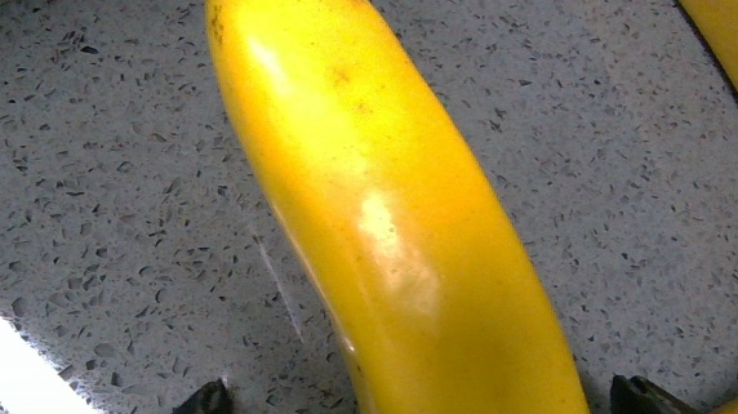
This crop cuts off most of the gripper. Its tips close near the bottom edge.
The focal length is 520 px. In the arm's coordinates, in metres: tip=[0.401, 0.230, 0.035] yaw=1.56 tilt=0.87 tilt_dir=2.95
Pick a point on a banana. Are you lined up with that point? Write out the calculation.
Banana: pixel (425, 286)
Spot straight below the gripper: (402, 396)
Offset right in the picture ~ -0.005 m, after correcting for the viewing angle (in raw pixels, the point is right of the landing spot)
Offset up in the picture ~ 0.013 m
Picture right, in the arm's axes = (cos(yaw), sin(yaw)) = (cos(1.56), sin(1.56)) = (0.011, 1.000)
Picture up, in the arm's axes = (-sin(yaw), cos(yaw)) = (-1.000, 0.011)
Move = offset right * picture right + offset up * picture up = -0.005 * (0.011, 1.000) + 0.013 * (-1.000, 0.011) = (-0.013, -0.005) m
New position = tip + move = (0.401, 0.230) + (-0.013, -0.005) = (0.388, 0.225) m
Length of the move = sqrt((-0.013)**2 + (-0.005)**2) = 0.014 m
Lined up (within 0.02 m)? 0.014 < 0.02, so yes
